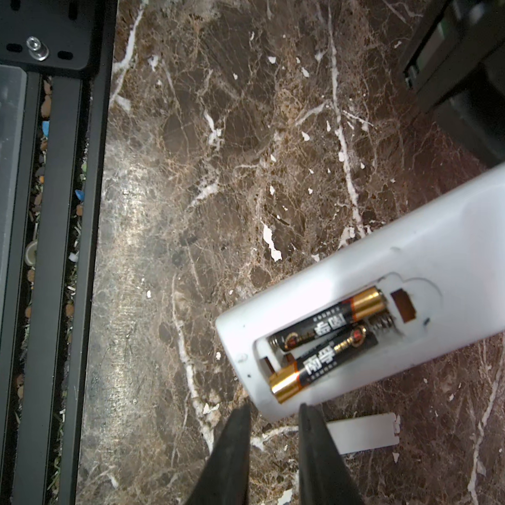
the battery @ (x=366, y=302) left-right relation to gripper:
right
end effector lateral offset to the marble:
0.5 centimetres right
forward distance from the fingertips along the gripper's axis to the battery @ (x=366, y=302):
2.2 centimetres
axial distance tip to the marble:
19.9 centimetres
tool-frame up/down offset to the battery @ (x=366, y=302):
3.0 centimetres up
